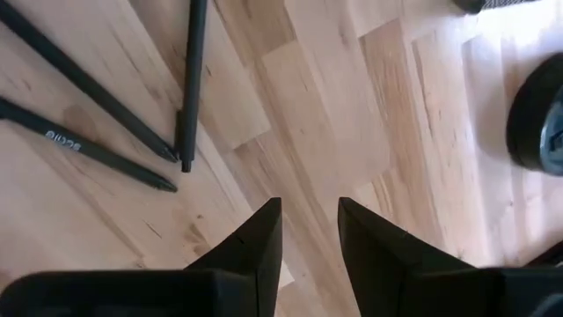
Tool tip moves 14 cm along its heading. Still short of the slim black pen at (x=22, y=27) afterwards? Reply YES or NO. NO.
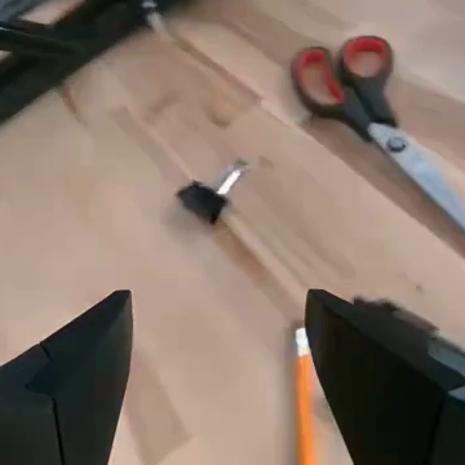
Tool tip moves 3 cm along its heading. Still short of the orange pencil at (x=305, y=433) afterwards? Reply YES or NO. YES.
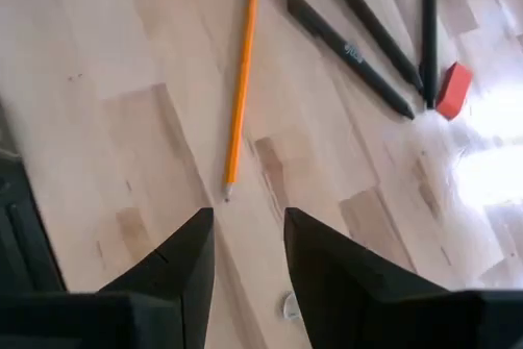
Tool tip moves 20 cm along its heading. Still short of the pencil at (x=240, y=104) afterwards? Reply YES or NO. NO.
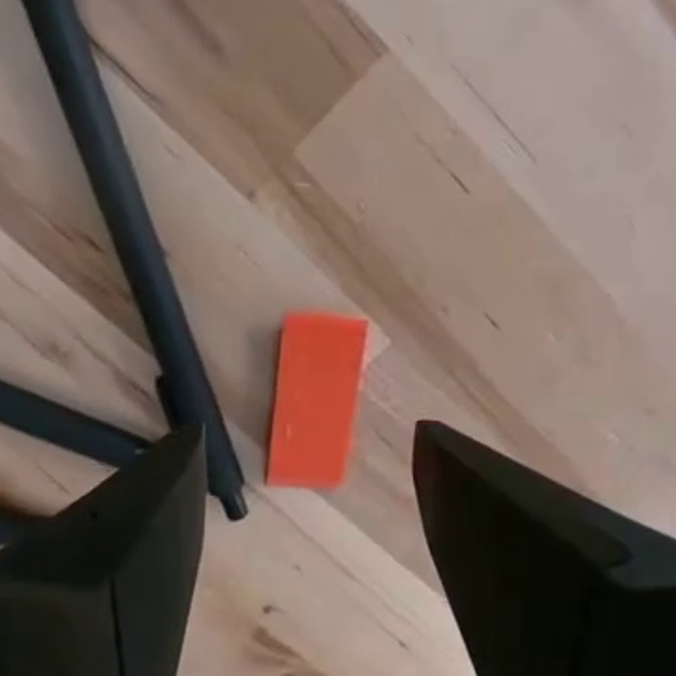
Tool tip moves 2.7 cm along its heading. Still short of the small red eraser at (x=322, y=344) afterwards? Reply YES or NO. YES.
